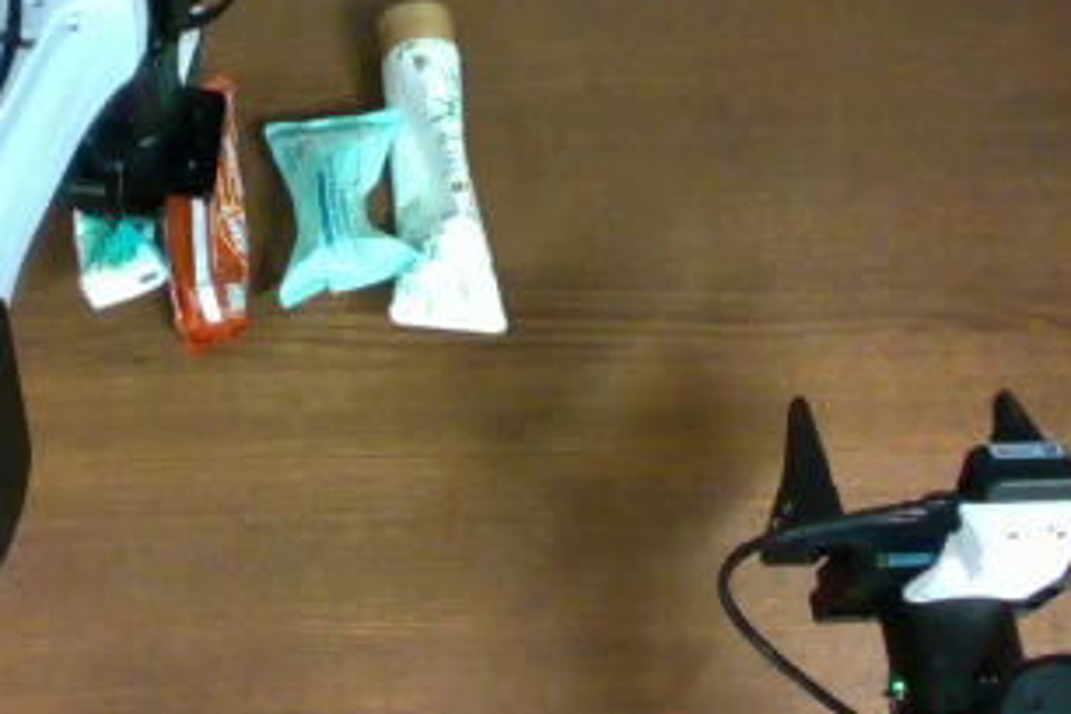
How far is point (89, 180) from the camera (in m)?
0.808
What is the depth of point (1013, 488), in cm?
76.7
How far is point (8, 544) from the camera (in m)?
0.601
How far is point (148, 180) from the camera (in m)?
0.811
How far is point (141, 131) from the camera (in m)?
0.774
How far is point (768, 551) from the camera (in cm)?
75.2
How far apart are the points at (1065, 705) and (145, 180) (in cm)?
47.5
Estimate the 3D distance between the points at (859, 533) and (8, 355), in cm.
38.8
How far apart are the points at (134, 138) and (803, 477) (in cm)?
35.2
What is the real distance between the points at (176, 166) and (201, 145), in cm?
1.8
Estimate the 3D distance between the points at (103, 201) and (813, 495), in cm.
37.5
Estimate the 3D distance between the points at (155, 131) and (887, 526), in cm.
38.5
